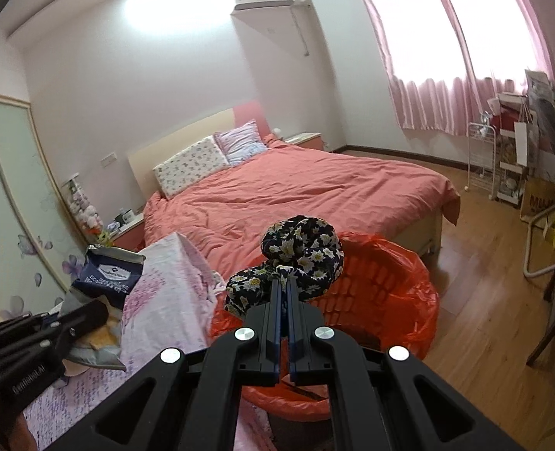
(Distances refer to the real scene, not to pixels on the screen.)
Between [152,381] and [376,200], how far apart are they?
93.7 centimetres

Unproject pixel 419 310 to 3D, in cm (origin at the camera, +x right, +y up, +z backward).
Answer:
(14.2, -8.5, -19.9)

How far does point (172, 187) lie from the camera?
1.99m

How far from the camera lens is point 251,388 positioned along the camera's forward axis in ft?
0.66

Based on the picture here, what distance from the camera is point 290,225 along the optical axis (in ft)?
0.51

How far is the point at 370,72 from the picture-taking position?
213.7cm

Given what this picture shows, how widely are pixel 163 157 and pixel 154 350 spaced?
220.8cm

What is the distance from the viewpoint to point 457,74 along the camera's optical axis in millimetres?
1278

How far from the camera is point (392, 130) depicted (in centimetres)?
233.9

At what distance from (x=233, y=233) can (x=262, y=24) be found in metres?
2.64

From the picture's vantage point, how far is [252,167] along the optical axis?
74.91 inches

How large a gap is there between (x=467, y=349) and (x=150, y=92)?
9.885 ft

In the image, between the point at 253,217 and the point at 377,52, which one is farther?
the point at 377,52

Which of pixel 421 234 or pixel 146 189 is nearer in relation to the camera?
pixel 421 234

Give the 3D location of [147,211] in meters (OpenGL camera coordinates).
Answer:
(-1.109, 0.119, -1.821)

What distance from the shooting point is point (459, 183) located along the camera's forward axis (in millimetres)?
1587

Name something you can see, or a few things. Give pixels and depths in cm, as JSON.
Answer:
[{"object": "red plastic bag", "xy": [393, 281], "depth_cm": 30.2}]

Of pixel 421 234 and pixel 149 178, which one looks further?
pixel 149 178
